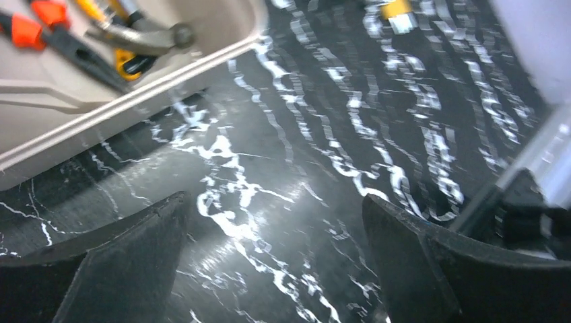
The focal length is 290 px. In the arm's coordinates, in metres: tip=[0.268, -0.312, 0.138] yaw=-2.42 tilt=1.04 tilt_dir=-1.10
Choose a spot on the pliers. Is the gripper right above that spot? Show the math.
Pliers: pixel (28, 36)
Spot straight below the gripper: (222, 198)
Gap right in the image: about -0.146 m
Gap up in the image: about 0.114 m
Image right, in the arm's axes = (cos(yaw), sin(yaw)) = (cos(-2.42), sin(-2.42)) = (-0.751, -0.661)
Image up, in the arm's axes = (-sin(yaw), cos(yaw)) = (0.661, -0.751)
Move = gap right * image right + gap up * image up = -0.146 * (-0.751, -0.661) + 0.114 * (0.661, -0.751) = (0.185, 0.011) m
Target = tip + move = (0.268, -0.312) + (0.185, 0.011) = (0.453, -0.301) m
Distance to move = sqrt(0.185^2 + 0.011^2) = 0.185 m
Lined up (within 0.02 m)? 0.185 >= 0.02, so no
